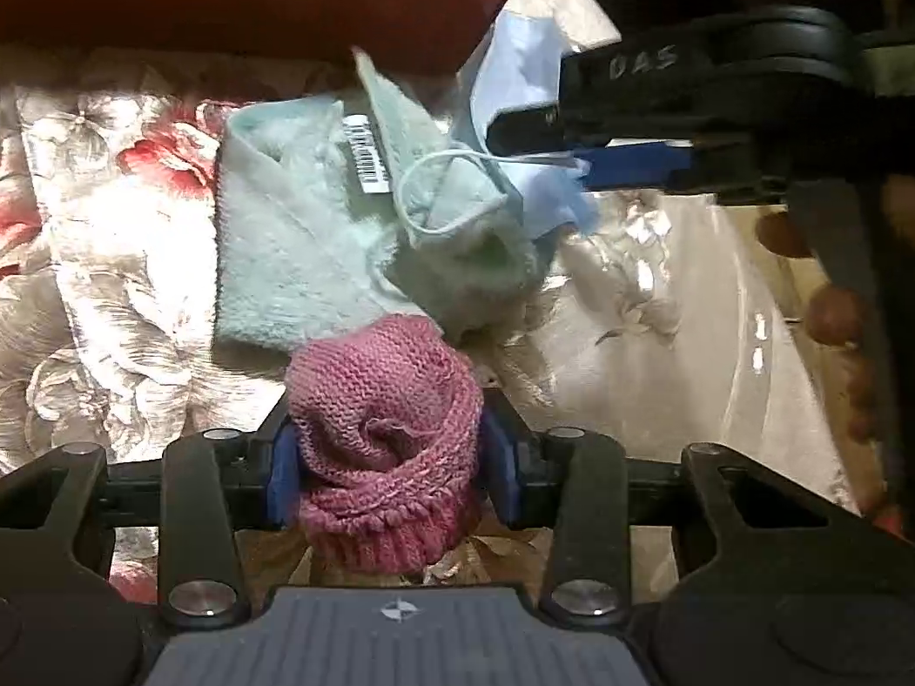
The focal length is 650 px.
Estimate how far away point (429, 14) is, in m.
0.270
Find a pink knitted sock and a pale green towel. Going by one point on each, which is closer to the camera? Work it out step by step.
Pink knitted sock: pixel (382, 400), depth ≈ 12.4 cm
Pale green towel: pixel (314, 255), depth ≈ 22.4 cm
Depths: 12.4 < 22.4
Closer: pink knitted sock
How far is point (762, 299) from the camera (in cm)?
33.0
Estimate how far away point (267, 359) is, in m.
0.217
